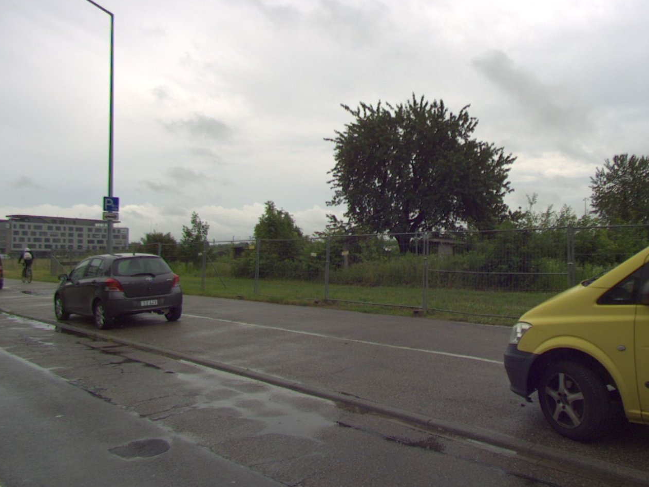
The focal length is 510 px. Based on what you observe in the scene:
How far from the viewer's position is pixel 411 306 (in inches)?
527

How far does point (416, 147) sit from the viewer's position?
30.7 m

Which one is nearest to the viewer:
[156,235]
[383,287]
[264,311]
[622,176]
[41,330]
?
[41,330]

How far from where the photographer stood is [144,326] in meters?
11.4

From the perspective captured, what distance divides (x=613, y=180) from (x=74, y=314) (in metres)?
62.2

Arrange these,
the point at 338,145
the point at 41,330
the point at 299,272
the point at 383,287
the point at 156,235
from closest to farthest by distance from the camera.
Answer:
the point at 41,330 → the point at 383,287 → the point at 299,272 → the point at 338,145 → the point at 156,235

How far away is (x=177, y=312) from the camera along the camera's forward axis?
11769 mm

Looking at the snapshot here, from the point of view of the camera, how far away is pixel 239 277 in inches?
1227

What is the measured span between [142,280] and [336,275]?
14.5 m

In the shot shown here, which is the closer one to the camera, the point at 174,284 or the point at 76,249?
the point at 174,284

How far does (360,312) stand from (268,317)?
231cm

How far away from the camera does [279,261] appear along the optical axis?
29.1 meters

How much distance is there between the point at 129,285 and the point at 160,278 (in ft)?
2.09

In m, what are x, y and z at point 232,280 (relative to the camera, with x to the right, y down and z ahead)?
(-5.20, 2.09, 30.26)

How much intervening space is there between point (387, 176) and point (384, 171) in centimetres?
62

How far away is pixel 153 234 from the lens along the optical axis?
138 feet

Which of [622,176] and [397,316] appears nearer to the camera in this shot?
[397,316]

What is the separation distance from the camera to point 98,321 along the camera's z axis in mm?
10900

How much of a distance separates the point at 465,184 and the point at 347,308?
1871 cm

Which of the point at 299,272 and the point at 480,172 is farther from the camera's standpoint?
the point at 480,172

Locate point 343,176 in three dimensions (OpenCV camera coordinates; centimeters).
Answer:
(126, -411, 3222)

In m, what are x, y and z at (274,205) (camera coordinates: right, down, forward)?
(-2.89, -2.22, 30.96)

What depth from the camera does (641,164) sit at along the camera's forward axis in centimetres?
5775
